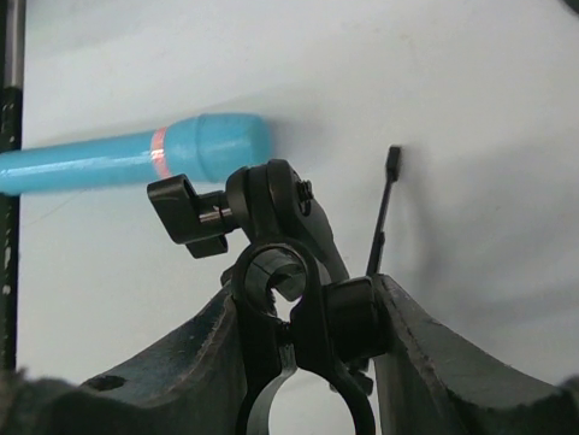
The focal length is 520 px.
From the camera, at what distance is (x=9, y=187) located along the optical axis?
0.384 m

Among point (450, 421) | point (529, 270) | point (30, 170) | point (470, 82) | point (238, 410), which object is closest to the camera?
point (450, 421)

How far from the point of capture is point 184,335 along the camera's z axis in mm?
98

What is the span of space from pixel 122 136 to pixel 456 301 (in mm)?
240

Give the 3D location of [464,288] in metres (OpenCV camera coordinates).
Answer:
(0.102, 0.041, 0.295)

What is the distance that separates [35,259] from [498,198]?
0.321m

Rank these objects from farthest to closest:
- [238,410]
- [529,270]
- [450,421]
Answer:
1. [529,270]
2. [238,410]
3. [450,421]

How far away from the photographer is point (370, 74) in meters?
0.357

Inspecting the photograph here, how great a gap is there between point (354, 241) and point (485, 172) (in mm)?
91

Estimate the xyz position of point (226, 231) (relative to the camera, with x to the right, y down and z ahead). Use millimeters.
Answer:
(-15, 4, 128)

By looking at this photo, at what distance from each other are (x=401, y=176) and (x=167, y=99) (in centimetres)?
18.7

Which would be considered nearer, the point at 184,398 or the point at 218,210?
the point at 184,398

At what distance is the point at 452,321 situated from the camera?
29.1cm

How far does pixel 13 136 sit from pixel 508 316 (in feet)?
1.274

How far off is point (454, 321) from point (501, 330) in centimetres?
2.6

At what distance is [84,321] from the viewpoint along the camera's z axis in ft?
1.160

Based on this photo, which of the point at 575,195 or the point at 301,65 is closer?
the point at 575,195

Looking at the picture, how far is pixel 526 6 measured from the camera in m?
0.342

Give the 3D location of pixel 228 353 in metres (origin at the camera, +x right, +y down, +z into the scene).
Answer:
(-0.011, 0.025, 0.096)

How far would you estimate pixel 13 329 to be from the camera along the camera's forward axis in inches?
14.52

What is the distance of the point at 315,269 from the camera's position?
111 millimetres

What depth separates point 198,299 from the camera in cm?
33.7
